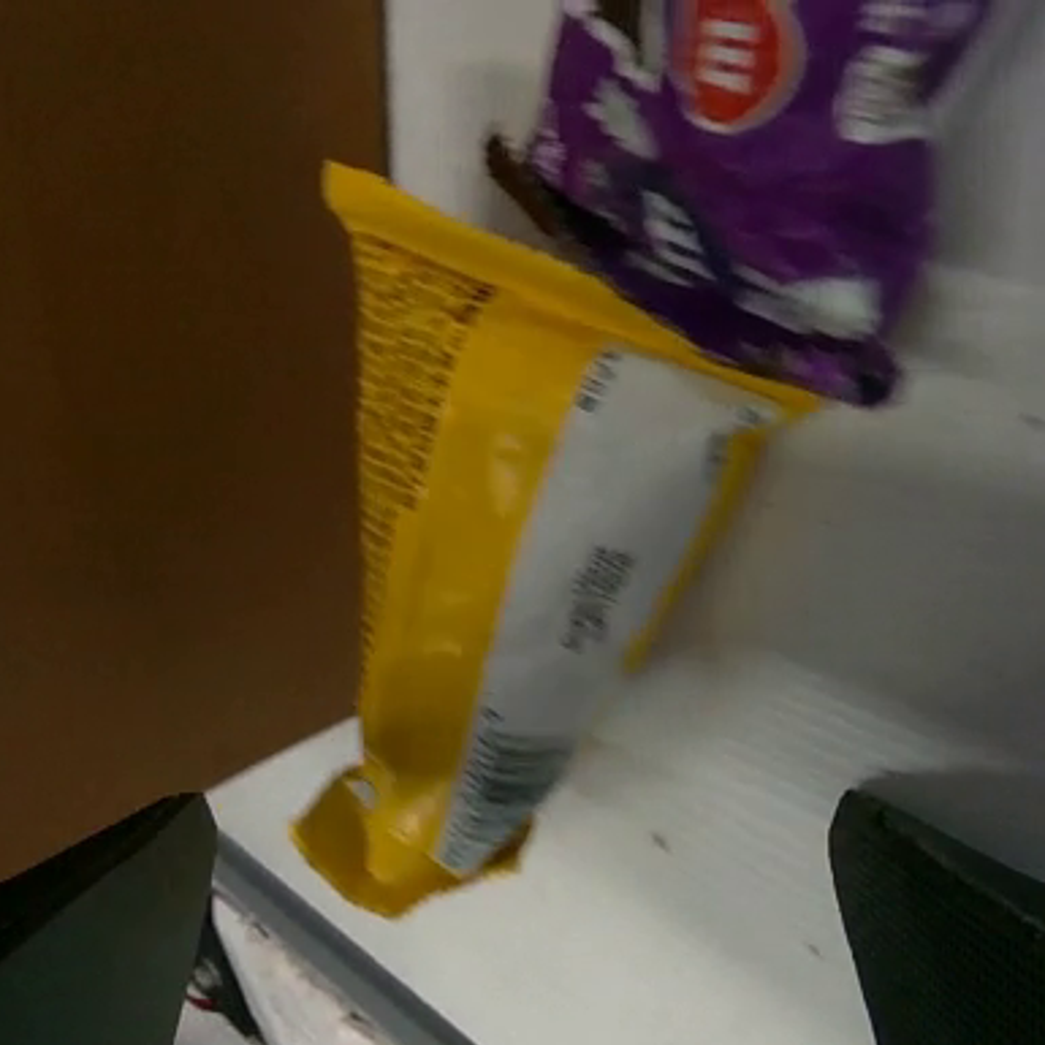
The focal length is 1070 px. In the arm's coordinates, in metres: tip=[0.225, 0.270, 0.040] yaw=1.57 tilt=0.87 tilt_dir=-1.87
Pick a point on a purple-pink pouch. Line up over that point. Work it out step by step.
Purple-pink pouch: pixel (731, 150)
Where the gripper would land: (516, 796)
Error right in the picture: about 0.022 m
Error up in the picture: about 0.085 m
Picture right, in the arm's axes = (cos(yaw), sin(yaw)) = (cos(1.57), sin(1.57)) = (0.001, 1.000)
Picture up, in the arm's axes = (-sin(yaw), cos(yaw)) = (-1.000, 0.001)
Move = error right * picture right + error up * picture up = 0.022 * (0.001, 1.000) + 0.085 * (-1.000, 0.001) = (-0.085, 0.022) m
New position = tip + move = (0.225, 0.270) + (-0.085, 0.022) = (0.140, 0.292) m
Distance to move = sqrt((-0.085)^2 + 0.022^2) = 0.088 m
Lined up before the move (within 0.02 m)? 0.088 >= 0.02, so no
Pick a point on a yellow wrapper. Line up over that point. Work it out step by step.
Yellow wrapper: pixel (555, 460)
Where the gripper would land: (516, 796)
Error right in the picture: about -0.002 m
Error up in the picture: about 0.048 m
Picture right, in the arm's axes = (cos(yaw), sin(yaw)) = (cos(1.57), sin(1.57)) = (0.001, 1.000)
Picture up, in the arm's axes = (-sin(yaw), cos(yaw)) = (-1.000, 0.001)
Move = error right * picture right + error up * picture up = -0.002 * (0.001, 1.000) + 0.048 * (-1.000, 0.001) = (-0.048, -0.002) m
New position = tip + move = (0.225, 0.270) + (-0.048, -0.002) = (0.177, 0.268) m
Distance to move = sqrt((-0.048)^2 + (-0.002)^2) = 0.048 m
Lined up before the move (within 0.02 m)? 0.048 >= 0.02, so no
